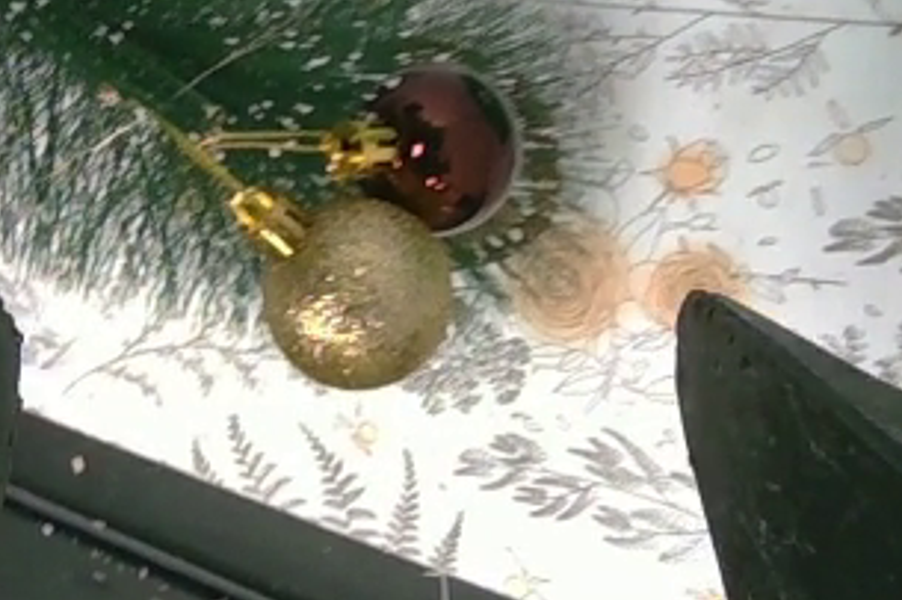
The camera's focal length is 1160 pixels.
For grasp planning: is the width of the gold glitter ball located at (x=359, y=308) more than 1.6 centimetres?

yes

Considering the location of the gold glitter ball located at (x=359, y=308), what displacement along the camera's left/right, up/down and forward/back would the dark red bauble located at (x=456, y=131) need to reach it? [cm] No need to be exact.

left: 2, down: 3 and back: 1

